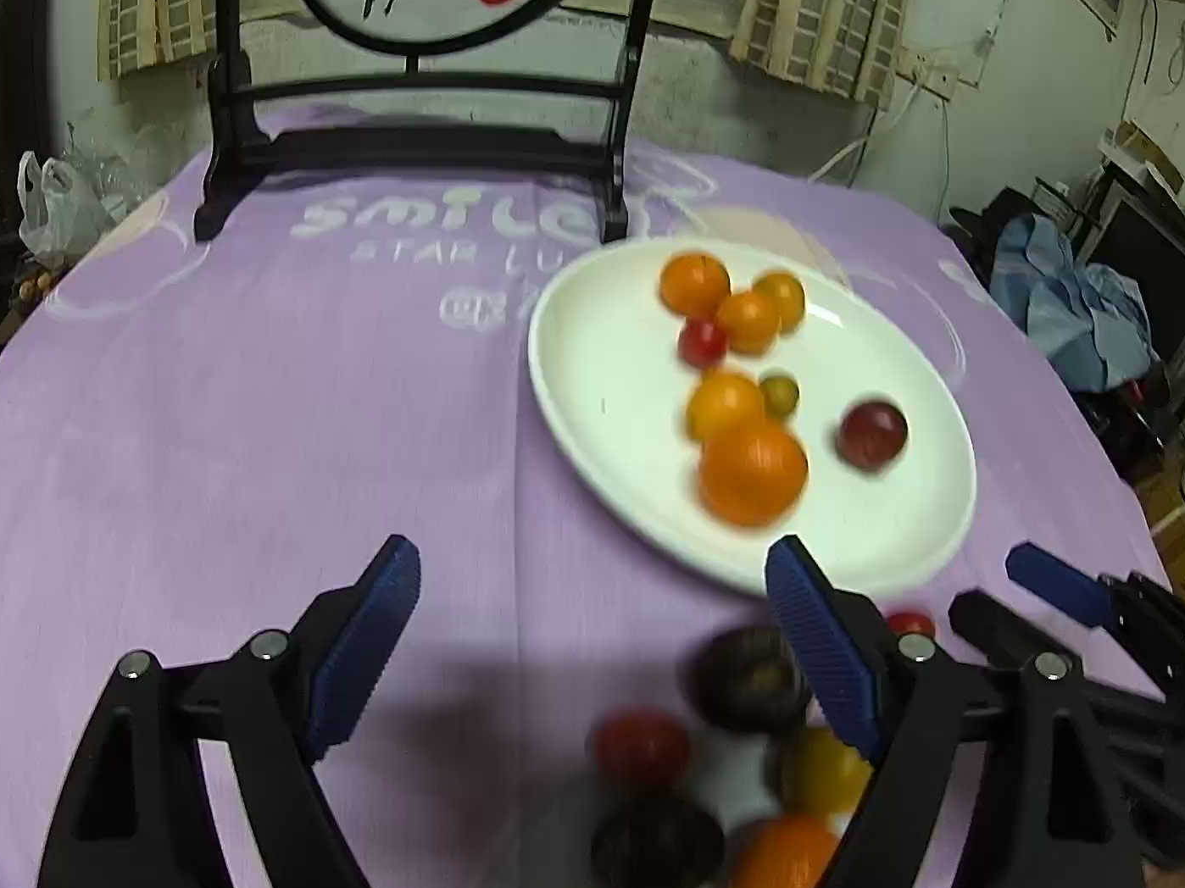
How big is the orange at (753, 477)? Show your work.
Real span ≈ 4.4 cm
Endpoints: (753, 419), (753, 526)
Apparent span = 526 − 419 = 107 px
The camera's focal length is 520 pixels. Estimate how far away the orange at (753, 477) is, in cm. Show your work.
Depth = focal length × real span ÷ apparent span = 520 × 4.4 ÷ 107 = 21.4 cm
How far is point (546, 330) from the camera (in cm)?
25.1
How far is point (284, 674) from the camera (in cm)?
6.4
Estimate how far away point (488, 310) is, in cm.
29.4
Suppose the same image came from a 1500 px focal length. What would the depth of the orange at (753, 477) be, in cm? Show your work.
Depth = focal length × real span ÷ apparent span = 1500 × 4.4 ÷ 107 = 61.7 cm
